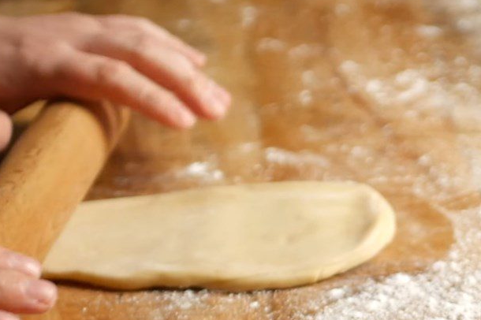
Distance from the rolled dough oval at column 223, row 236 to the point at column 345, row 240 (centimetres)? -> 6.1 centimetres
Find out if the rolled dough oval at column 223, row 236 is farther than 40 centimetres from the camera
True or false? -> True
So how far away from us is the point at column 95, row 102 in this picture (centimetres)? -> 66.7 centimetres
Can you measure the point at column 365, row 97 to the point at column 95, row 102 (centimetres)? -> 17.4 centimetres
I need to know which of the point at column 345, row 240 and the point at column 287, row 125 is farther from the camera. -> The point at column 287, row 125
